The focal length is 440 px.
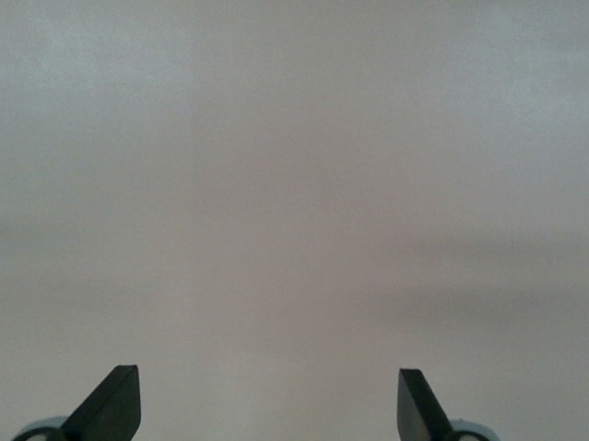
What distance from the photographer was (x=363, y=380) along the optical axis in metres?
0.62

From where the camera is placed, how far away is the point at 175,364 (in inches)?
24.45

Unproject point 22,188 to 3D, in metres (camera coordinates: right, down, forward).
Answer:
(-0.353, -0.042, 0.573)

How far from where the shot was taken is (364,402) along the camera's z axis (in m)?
0.63

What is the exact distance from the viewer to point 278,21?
529 millimetres

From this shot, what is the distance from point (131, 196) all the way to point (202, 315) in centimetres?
18.6

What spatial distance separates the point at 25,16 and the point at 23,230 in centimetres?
26.7

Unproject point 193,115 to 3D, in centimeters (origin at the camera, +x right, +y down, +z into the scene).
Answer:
(-12.6, -13.2, 55.3)

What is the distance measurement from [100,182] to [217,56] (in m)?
0.22

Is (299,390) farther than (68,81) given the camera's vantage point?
Yes

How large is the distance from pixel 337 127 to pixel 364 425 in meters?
0.43

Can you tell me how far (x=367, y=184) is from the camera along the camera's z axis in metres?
0.57

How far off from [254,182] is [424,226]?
0.758 feet

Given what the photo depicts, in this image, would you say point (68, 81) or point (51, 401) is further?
point (51, 401)

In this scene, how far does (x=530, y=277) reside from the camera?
1.936 ft

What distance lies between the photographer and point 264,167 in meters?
0.56

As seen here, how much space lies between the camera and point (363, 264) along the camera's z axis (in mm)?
589

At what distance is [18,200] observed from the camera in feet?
1.89

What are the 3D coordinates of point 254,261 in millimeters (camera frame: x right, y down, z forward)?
(-54, 55, 590)

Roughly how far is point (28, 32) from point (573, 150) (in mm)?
697

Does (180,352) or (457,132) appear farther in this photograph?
(180,352)
